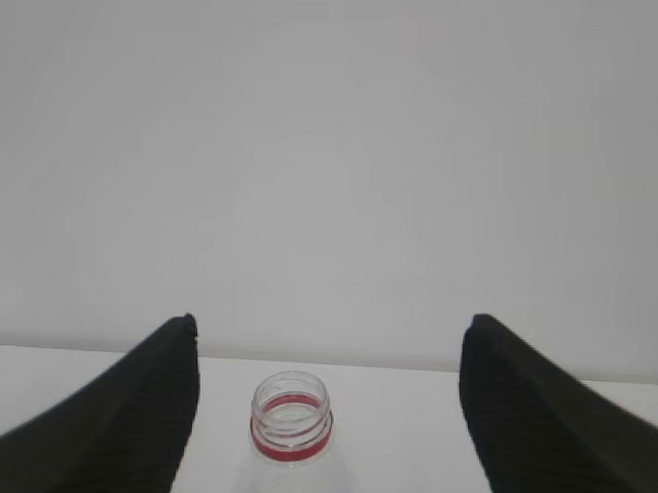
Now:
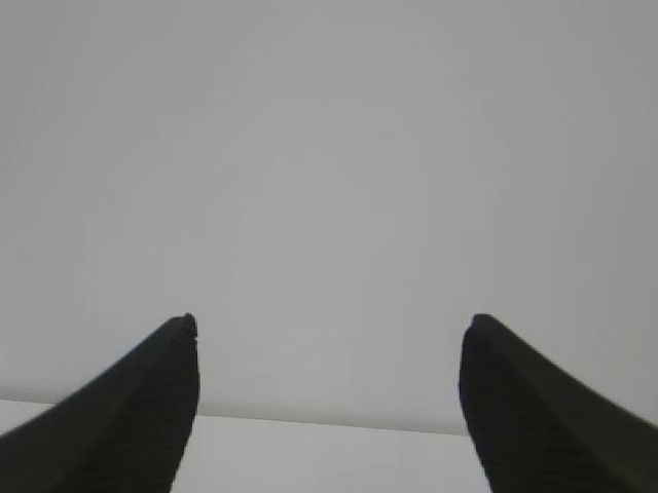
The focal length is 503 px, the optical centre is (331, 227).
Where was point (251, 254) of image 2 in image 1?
[254, 183]
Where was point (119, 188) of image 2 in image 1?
[120, 114]
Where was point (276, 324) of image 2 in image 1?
[280, 258]
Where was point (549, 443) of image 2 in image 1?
on the gripper
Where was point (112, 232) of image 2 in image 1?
[114, 162]
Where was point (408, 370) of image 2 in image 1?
[414, 305]
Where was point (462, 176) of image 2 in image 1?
[469, 94]
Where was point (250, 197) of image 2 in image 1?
[253, 121]
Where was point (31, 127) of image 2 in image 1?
[31, 51]
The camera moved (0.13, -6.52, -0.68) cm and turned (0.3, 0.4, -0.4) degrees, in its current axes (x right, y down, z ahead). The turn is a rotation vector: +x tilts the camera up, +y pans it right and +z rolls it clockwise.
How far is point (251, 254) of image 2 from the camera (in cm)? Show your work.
Same point in image 1: (254, 183)
Lens distortion: small
Corrected for the turn = (254, 183) rotated by (-0.3, -0.4, 0.4) degrees = (251, 185)
Disparity in y = 185 - 254 = -69 px
Pixels from centre = 185 - 227 = -42 px
Depth = (focal length * move down - pixels from centre * move ahead) / disparity = (503 * (-6.52) - (-42) * (-0.68)) / (-69) = (-3279.56 - 28.56) / (-69) = -3308.12 / (-69) = 47.9 cm
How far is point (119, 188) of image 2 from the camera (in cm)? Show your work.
Same point in image 1: (120, 114)
Lens distortion: small
Corrected for the turn = (120, 114) rotated by (-0.3, -0.4, 0.4) degrees = (117, 115)
Disparity in y = 115 - 188 = -73 px
Pixels from centre = 115 - 227 = -112 px
Depth = (focal length * move down - pixels from centre * move ahead) / disparity = (503 * (-6.52) - (-112) * (-0.68)) / (-73) = (-3279.56 - 76.16) / (-73) = -3355.72 / (-73) = 46.0 cm
